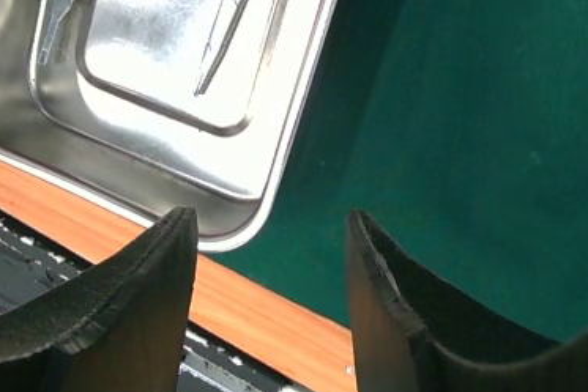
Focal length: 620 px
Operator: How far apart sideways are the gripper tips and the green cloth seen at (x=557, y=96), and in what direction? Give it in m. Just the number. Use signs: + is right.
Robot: +0.103
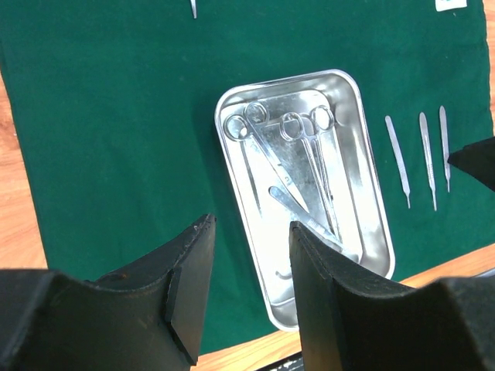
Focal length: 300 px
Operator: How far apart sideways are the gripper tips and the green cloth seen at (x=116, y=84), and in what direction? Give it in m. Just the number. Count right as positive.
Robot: -0.126
